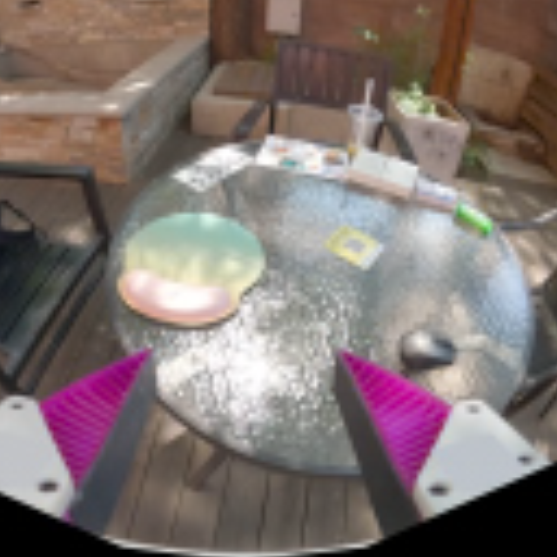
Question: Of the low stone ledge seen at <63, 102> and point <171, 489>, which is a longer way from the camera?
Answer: low stone ledge seen at <63, 102>

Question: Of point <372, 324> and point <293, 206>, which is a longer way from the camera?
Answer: point <293, 206>

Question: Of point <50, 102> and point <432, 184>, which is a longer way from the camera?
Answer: point <50, 102>

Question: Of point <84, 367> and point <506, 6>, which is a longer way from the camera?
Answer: point <506, 6>

